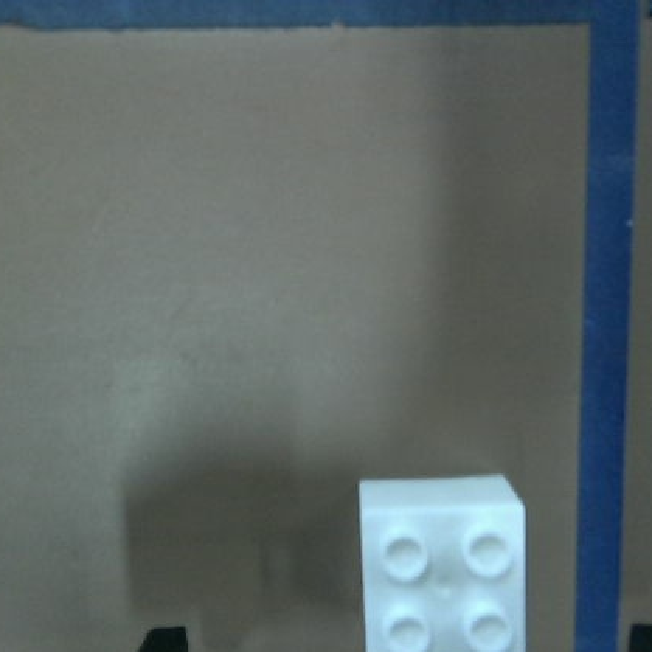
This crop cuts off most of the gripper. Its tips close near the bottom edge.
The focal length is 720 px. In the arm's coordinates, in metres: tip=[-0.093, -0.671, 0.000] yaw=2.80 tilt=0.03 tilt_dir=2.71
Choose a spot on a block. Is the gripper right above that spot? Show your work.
Block: pixel (444, 572)
Where the gripper would land: (412, 633)
Error right in the image ≈ 0.006 m
Error up in the image ≈ 0.018 m
Image right, in the arm's axes = (cos(yaw), sin(yaw)) = (cos(2.80), sin(2.80)) = (-0.942, 0.335)
Image up, in the arm's axes = (-sin(yaw), cos(yaw)) = (-0.335, -0.942)
Move = error right · image right + error up · image up = 0.006 · (-0.942, 0.335) + 0.018 · (-0.335, -0.942) = (-0.012, -0.015) m
New position = tip + move = (-0.093, -0.671) + (-0.012, -0.015) = (-0.105, -0.686) m
Distance to move = √((-0.012)² + (-0.015)²) = 0.019 m
Lined up (within 0.02 m)? 0.019 < 0.02, so yes
